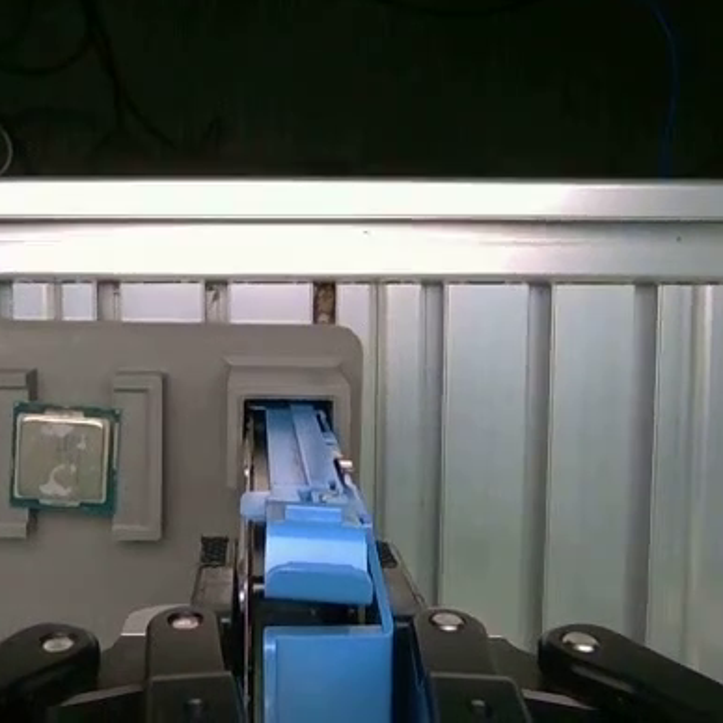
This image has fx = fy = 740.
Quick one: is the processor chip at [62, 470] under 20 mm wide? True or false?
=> False
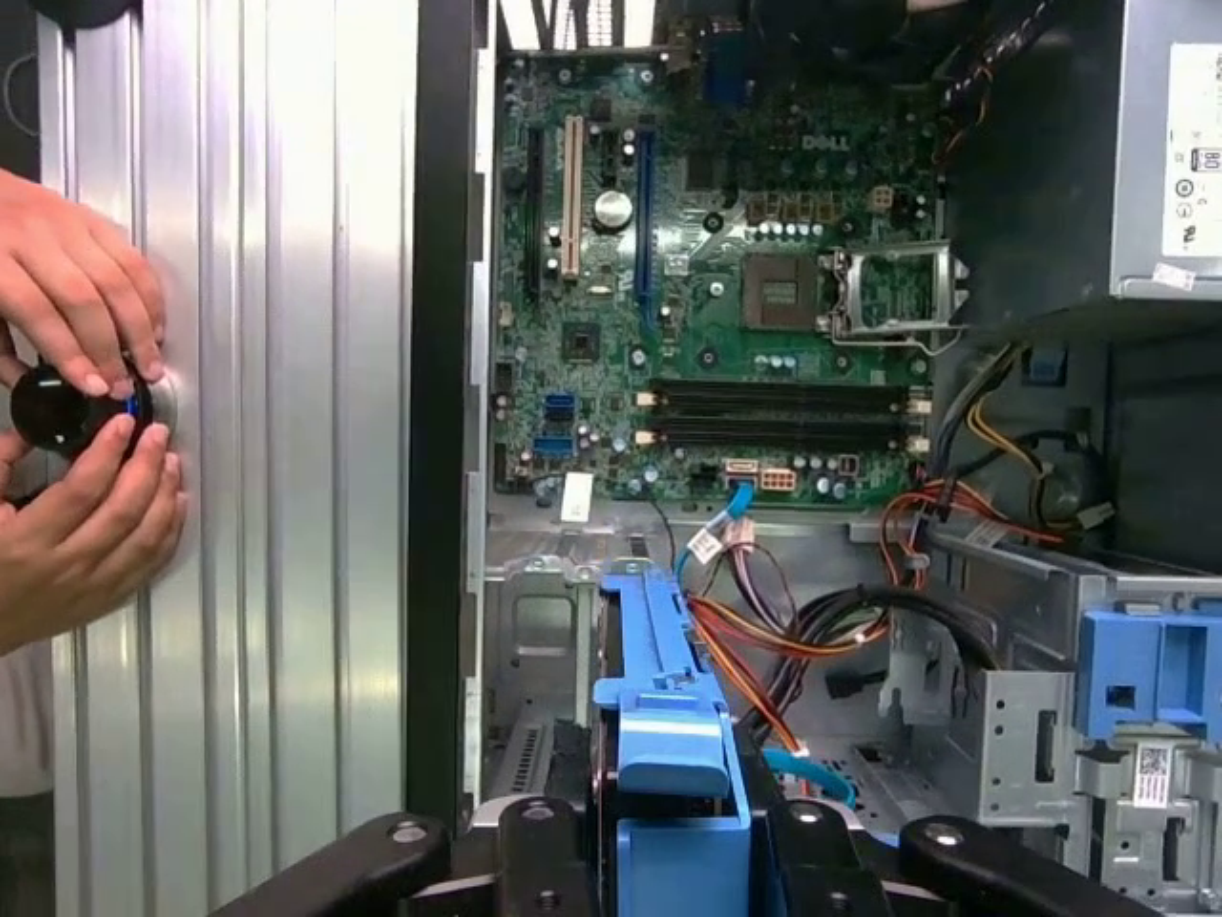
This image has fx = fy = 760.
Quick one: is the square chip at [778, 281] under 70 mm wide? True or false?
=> True
